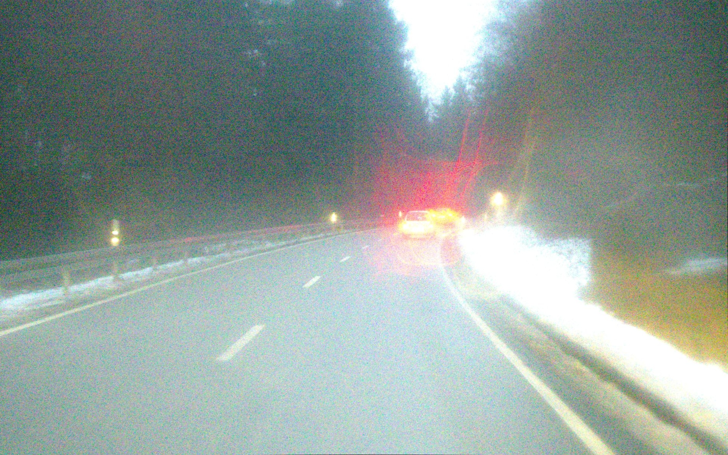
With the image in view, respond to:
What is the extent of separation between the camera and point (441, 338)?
15711 millimetres

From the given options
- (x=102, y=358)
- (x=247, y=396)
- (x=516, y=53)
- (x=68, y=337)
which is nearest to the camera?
(x=247, y=396)

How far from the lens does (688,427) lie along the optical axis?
8924mm

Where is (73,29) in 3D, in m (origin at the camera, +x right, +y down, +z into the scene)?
(-8.39, -5.59, 37.87)

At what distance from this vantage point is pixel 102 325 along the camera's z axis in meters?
17.5

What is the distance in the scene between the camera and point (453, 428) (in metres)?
9.40

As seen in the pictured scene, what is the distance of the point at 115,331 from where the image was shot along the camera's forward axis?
16937 mm

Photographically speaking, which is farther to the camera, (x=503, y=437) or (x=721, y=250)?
(x=721, y=250)

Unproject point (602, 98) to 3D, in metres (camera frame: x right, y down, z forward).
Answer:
(8.07, -4.14, 43.59)

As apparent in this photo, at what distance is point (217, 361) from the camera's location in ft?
44.0

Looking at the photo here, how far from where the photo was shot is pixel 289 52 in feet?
257

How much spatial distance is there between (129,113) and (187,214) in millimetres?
9768

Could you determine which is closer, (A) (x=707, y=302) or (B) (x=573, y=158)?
(A) (x=707, y=302)

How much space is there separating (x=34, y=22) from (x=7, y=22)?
40.9 inches

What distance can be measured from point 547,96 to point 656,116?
9826mm

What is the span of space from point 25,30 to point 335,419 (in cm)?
2690

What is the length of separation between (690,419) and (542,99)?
3545cm

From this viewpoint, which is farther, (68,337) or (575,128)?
(575,128)

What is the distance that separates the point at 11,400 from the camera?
1062 centimetres

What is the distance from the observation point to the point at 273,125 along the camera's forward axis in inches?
2740

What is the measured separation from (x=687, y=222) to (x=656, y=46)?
20.1 m

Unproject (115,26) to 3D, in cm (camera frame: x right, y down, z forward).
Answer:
(-813, -644, 4298)

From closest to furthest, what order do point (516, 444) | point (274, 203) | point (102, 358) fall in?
point (516, 444) < point (102, 358) < point (274, 203)
